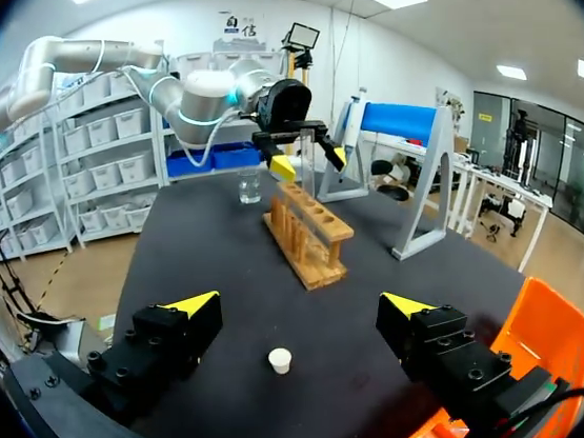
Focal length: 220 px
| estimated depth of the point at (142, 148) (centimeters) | 188 |
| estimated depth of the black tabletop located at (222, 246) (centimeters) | 41 |
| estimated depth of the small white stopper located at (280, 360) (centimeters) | 18 |
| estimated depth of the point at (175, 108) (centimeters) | 41 |
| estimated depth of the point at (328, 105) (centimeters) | 254 |
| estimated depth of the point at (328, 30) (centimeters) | 207 |
